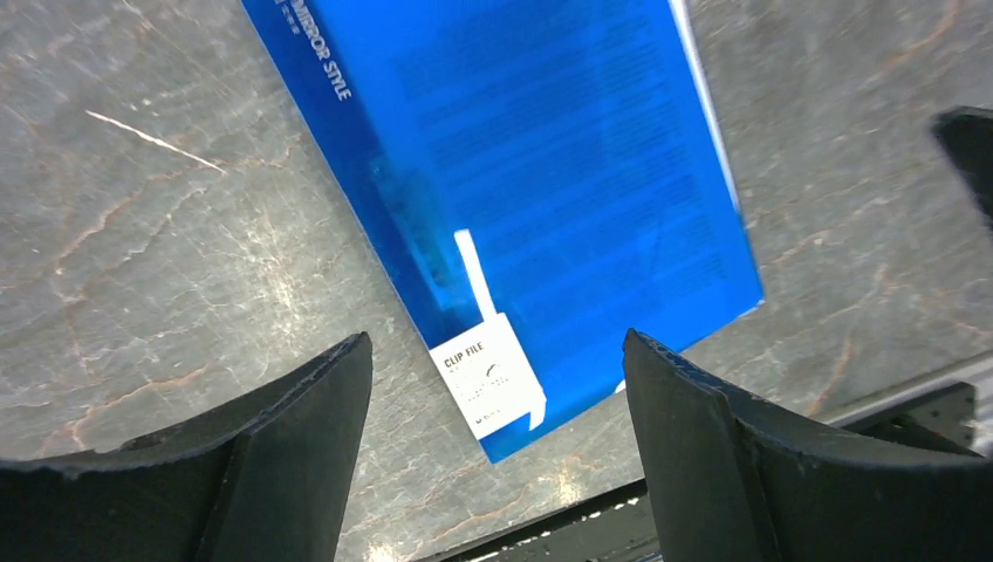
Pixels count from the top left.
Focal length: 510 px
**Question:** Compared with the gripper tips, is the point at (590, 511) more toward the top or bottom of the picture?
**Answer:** The point at (590, 511) is closer to the bottom edge than the gripper tips.

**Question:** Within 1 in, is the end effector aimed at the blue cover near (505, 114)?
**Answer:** Nope

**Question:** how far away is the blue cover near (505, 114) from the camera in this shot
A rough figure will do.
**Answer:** About 12 in from the camera.

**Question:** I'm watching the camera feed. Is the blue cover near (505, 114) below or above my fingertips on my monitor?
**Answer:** In the image, the blue cover near (505, 114) is above the fingertips.

